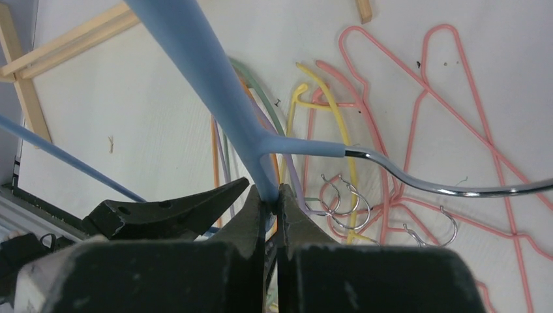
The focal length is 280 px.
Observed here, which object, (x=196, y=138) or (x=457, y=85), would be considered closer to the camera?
(x=457, y=85)

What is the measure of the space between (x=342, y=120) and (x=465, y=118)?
0.486ft

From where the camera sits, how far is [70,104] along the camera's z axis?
504 mm

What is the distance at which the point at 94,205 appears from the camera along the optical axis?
521 mm

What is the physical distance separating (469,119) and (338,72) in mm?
169

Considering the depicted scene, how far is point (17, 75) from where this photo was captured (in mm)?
499

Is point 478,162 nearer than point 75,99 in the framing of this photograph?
Yes

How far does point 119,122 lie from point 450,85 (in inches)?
19.67

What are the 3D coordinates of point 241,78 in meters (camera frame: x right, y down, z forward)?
(-0.048, -0.112, 0.401)

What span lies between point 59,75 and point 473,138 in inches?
26.08

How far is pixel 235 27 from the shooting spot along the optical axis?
402 millimetres

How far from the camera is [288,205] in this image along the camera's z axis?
108mm

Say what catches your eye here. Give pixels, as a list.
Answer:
- blue hanger (216, 98)

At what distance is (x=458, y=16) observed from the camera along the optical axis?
327 millimetres

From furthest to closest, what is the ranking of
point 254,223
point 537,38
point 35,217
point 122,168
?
1. point 35,217
2. point 122,168
3. point 537,38
4. point 254,223

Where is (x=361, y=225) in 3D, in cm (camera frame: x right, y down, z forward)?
(11.9, 9.4, 38.6)

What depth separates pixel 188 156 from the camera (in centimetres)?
45.1

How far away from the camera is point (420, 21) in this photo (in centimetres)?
33.8
